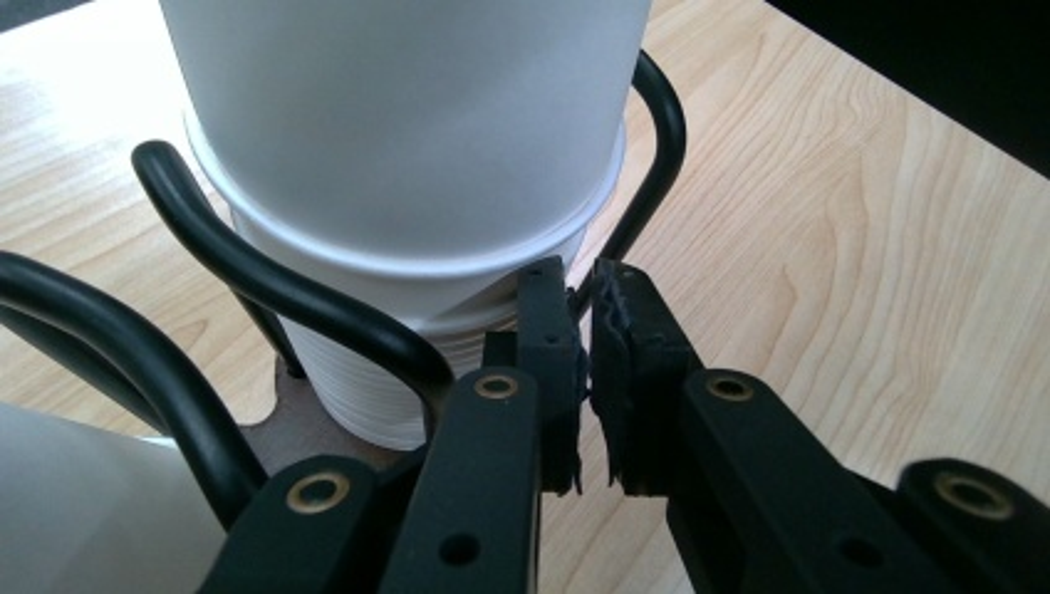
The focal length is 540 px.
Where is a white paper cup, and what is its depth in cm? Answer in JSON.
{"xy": [407, 134], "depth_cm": 7.1}
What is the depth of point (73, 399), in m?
0.180
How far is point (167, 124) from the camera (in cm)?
24.2
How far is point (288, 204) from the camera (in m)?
0.074
